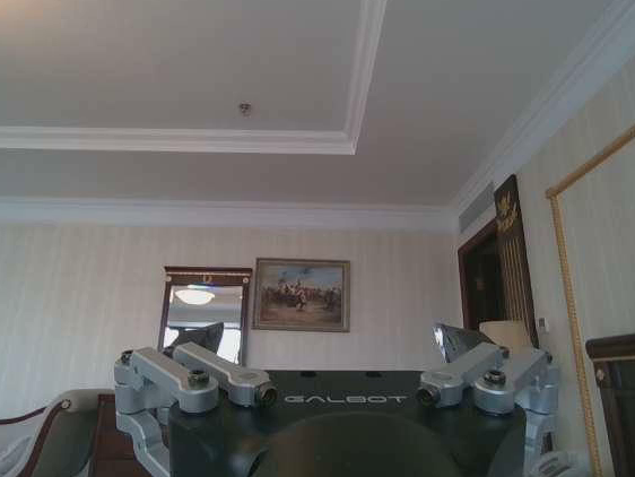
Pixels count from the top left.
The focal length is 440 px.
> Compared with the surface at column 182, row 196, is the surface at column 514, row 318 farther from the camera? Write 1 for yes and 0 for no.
0
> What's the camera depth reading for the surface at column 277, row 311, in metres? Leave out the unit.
3.72
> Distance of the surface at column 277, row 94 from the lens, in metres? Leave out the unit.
2.64
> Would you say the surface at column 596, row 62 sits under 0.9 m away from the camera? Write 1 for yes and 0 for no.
0
